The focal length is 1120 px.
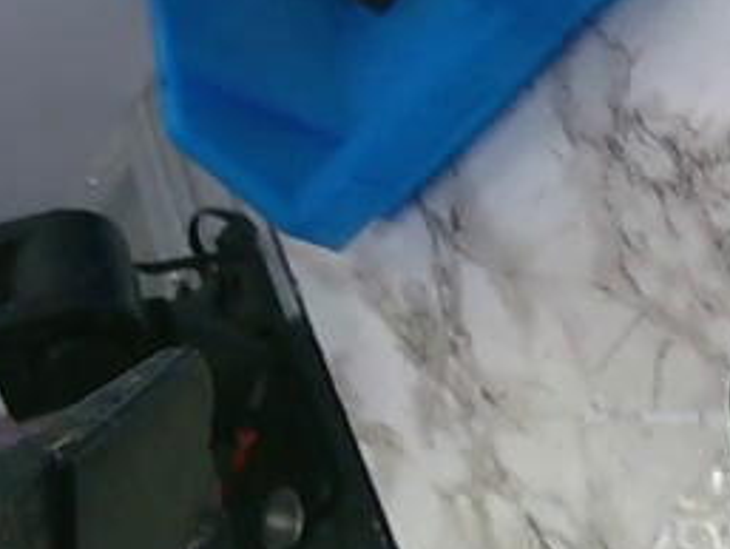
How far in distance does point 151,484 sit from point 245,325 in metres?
0.460

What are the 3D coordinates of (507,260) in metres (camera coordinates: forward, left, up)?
(0.474, -0.061, 0.006)

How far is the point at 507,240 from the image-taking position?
47.8 centimetres

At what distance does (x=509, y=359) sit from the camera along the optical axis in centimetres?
45.7

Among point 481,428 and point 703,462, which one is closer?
point 703,462

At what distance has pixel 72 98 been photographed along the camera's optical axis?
0.792m

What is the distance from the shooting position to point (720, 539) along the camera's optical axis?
1.179 feet

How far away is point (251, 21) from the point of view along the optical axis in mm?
582

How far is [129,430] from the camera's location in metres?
0.122

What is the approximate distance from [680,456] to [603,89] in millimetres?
160

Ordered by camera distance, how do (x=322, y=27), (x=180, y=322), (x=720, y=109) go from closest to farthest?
1. (x=720, y=109)
2. (x=180, y=322)
3. (x=322, y=27)

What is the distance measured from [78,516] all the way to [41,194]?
768 mm

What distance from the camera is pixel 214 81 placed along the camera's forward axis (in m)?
0.531

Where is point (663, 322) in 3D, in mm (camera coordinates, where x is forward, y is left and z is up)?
(400, -109, -18)

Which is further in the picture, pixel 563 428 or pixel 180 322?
pixel 180 322

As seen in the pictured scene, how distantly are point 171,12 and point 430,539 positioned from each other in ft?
0.895

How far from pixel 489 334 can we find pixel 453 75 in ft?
0.356

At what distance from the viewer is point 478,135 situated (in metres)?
0.511

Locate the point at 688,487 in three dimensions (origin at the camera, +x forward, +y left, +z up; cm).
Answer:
(37.4, -11.0, -7.3)

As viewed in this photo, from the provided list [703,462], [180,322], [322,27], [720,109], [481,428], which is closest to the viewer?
[703,462]

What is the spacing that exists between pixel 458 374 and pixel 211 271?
0.653ft

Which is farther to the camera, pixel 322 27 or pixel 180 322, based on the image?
pixel 322 27

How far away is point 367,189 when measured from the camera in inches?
19.70
